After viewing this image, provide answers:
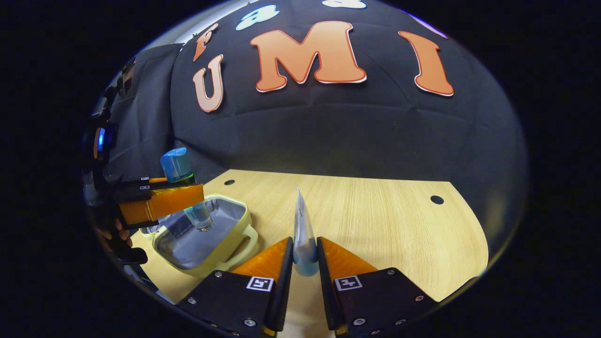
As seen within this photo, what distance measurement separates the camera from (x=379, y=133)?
0.406 metres

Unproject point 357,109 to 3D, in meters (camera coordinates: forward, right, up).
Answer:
(0.382, 0.157, 0.207)

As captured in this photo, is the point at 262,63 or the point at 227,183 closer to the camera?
the point at 262,63

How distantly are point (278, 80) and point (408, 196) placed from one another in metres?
0.589

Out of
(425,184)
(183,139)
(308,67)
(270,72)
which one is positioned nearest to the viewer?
(308,67)

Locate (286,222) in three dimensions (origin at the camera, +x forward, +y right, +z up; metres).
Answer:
(0.378, -0.042, -0.149)

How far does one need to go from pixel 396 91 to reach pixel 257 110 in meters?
0.457

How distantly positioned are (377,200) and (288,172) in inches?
14.55

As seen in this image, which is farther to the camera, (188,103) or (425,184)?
(188,103)

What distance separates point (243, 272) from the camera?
7.5cm

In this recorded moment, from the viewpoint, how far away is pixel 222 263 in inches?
8.42

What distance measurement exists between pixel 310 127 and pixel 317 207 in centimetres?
28.1

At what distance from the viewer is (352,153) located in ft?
1.596

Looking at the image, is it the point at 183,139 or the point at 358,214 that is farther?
the point at 183,139

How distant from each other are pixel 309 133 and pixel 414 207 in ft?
1.406

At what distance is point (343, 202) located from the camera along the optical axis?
1.419ft

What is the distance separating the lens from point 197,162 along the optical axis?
755 mm

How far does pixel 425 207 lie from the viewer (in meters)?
0.335

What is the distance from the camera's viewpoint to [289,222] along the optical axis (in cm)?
37.7

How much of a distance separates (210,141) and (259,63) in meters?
0.481

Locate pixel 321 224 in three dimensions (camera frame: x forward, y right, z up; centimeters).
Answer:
(36.1, 4.9, -14.7)

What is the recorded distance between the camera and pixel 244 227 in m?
0.302

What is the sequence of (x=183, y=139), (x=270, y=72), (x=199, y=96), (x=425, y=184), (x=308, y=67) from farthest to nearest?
1. (x=183, y=139)
2. (x=199, y=96)
3. (x=425, y=184)
4. (x=270, y=72)
5. (x=308, y=67)
